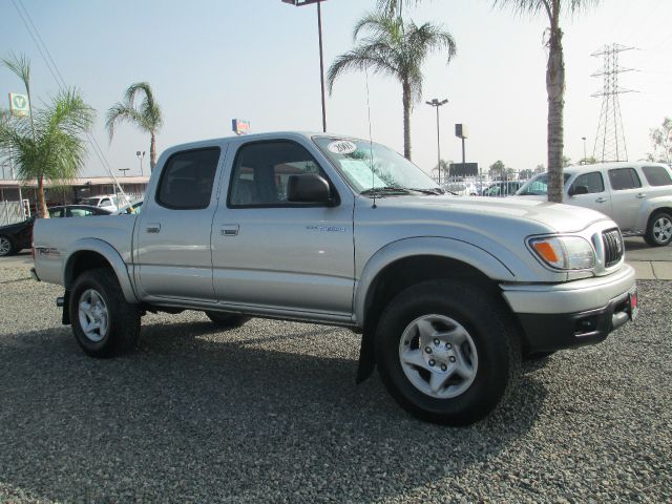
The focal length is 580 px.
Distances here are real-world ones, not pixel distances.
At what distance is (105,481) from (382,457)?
144 centimetres

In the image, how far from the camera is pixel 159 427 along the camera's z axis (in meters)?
3.64

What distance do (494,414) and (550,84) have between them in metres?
7.51

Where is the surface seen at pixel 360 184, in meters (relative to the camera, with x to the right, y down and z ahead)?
(0.18, -0.48, 4.12)

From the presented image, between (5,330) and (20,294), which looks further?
(20,294)

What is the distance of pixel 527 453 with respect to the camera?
3135mm

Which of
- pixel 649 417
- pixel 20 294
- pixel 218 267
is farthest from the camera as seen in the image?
pixel 20 294

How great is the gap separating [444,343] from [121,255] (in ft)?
10.3

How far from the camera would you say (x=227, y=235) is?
175 inches

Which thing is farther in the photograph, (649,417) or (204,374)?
(204,374)

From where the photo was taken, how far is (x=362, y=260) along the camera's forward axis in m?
3.79

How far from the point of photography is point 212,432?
3545 mm

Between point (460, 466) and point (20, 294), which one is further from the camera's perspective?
point (20, 294)

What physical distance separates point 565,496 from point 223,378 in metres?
2.81

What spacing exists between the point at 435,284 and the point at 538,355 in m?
1.20

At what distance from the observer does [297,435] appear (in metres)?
3.46

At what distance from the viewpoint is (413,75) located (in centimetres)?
1947

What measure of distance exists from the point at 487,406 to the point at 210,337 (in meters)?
3.59

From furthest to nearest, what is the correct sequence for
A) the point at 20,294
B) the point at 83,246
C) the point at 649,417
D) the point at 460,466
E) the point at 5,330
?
the point at 20,294 > the point at 5,330 > the point at 83,246 > the point at 649,417 > the point at 460,466

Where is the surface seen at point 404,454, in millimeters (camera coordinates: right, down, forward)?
(377, 1108, 3174)

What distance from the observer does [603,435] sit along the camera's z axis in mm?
3322

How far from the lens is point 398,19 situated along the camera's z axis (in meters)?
15.8

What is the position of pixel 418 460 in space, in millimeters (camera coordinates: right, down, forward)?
(441, 1114, 3096)
